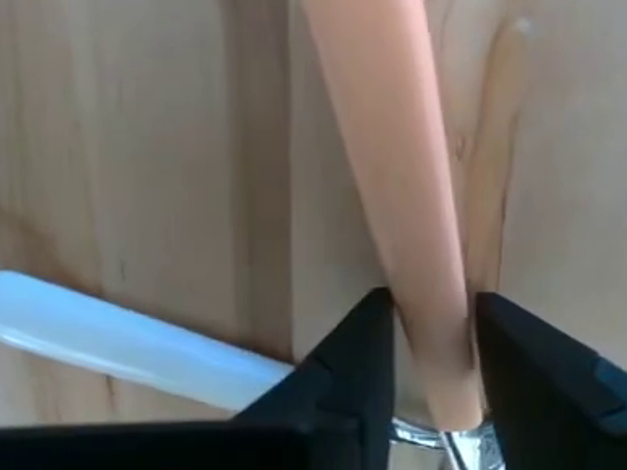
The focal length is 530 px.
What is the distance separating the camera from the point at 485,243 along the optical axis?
0.325 feet

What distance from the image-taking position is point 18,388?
5.46 inches

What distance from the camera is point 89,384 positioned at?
133 mm

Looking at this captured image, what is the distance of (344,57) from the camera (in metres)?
0.08

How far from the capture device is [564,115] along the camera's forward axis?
88 mm

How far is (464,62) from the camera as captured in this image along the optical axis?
0.293 feet

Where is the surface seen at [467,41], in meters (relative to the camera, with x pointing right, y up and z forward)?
(0.027, 0.034, 0.088)

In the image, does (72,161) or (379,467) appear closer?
(379,467)

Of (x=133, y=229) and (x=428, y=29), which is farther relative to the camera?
(x=133, y=229)

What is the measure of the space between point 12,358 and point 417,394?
95 millimetres

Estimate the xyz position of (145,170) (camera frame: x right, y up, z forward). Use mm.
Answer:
(-33, 13, 112)

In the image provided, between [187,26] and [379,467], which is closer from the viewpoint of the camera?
[379,467]

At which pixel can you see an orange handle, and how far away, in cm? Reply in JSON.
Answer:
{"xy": [389, 141], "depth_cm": 8.5}

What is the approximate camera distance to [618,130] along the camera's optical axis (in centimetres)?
8.6

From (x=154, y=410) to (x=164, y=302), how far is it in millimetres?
29

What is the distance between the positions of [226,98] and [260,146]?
0.036 feet

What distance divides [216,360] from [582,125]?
0.288ft

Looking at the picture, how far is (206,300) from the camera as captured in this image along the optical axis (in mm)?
118
